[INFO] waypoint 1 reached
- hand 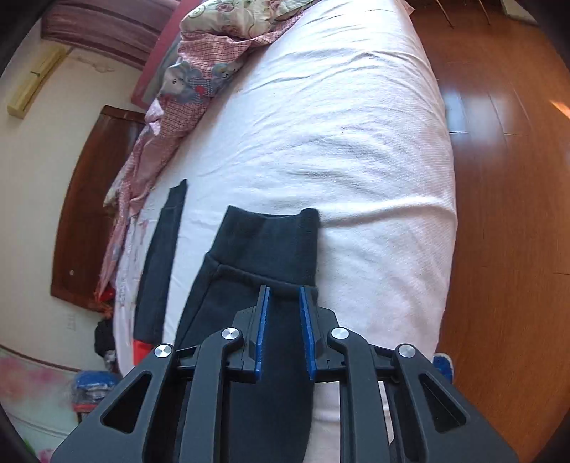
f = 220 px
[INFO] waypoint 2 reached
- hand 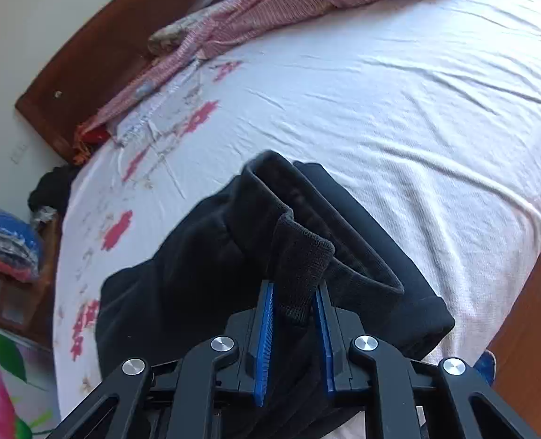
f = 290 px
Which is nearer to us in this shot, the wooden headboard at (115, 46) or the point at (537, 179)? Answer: point at (537, 179)
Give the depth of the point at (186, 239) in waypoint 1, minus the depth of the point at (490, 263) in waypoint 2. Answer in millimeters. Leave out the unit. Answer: 143
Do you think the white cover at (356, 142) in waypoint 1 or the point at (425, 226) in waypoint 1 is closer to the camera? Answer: point at (425, 226) in waypoint 1
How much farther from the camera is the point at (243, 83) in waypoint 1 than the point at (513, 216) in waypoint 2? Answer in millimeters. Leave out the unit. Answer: 158
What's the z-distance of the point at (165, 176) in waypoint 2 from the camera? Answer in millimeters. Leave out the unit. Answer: 532
